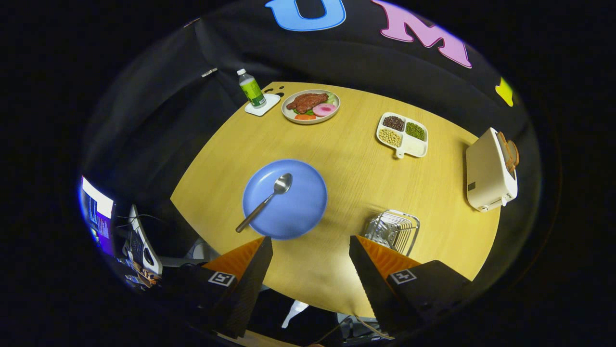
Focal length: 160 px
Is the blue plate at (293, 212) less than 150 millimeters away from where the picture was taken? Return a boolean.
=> False
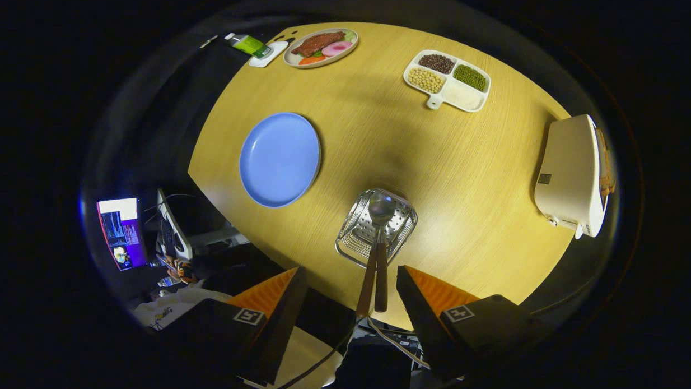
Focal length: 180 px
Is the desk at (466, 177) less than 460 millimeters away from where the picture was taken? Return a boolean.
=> True
